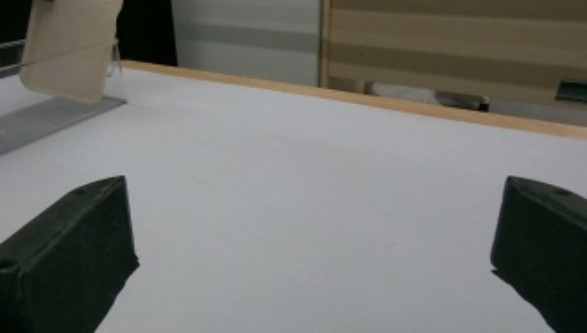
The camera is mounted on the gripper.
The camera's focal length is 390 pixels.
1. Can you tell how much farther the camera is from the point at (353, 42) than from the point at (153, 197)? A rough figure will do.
Approximately 47 in
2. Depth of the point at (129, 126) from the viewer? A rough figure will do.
Approximately 16 in
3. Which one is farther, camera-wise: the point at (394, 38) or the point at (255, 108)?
The point at (394, 38)
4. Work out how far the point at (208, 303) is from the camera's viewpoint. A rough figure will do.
Approximately 8 in
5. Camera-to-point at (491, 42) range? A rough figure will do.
Approximately 50 in
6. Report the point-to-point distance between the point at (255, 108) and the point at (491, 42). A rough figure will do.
Approximately 44 in
